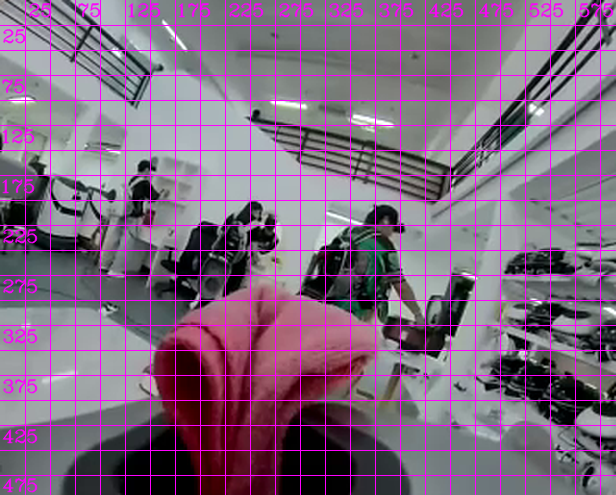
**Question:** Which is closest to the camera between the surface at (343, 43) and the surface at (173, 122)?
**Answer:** the surface at (173, 122)

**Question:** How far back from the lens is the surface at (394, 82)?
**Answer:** around 6.0 metres

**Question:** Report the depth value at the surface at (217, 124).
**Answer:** around 3.7 metres

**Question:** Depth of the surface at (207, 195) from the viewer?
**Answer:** around 3.7 metres

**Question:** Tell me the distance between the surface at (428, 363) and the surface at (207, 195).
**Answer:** around 3.4 metres

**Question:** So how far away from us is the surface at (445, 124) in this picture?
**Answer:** around 6.2 metres

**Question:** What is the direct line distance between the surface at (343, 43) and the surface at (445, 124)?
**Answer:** around 3.1 metres

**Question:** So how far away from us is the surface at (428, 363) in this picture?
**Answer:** around 1.8 metres

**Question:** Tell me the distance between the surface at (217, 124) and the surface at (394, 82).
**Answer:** around 4.7 metres

